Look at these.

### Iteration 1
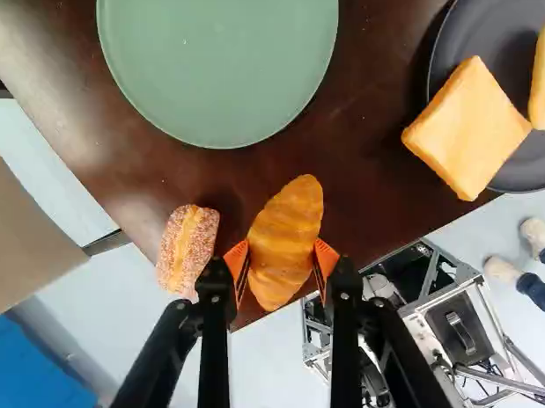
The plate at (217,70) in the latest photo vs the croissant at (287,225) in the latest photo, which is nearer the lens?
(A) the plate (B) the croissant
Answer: B

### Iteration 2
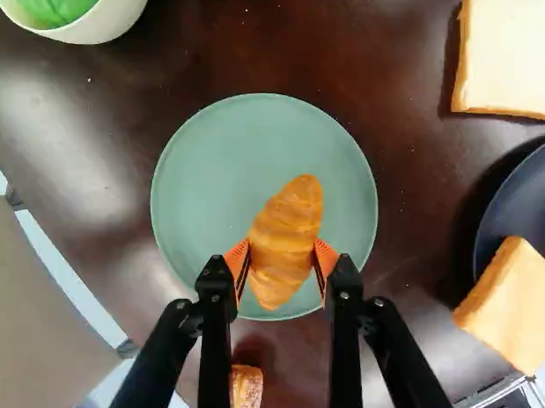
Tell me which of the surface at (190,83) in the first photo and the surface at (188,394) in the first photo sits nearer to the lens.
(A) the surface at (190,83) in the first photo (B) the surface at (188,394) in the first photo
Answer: A
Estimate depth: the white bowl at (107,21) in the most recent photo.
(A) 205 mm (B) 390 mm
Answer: A
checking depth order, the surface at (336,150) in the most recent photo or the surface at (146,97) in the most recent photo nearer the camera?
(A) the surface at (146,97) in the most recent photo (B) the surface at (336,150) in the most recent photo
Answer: B
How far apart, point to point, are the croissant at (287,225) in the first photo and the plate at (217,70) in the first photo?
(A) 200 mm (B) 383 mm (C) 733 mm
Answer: A
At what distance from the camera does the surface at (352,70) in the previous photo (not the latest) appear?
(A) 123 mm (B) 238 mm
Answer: B
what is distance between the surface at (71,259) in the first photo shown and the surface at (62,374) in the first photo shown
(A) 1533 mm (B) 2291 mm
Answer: A
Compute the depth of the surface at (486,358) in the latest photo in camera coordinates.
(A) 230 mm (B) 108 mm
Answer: A
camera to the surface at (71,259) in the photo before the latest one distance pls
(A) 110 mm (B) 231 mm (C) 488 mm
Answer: C
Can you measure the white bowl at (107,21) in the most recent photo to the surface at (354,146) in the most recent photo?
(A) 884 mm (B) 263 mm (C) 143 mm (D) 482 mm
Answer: B
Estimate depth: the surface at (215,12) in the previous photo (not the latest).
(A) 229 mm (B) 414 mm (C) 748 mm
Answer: A
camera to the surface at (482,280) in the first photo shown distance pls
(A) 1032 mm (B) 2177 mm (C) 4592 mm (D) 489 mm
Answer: D
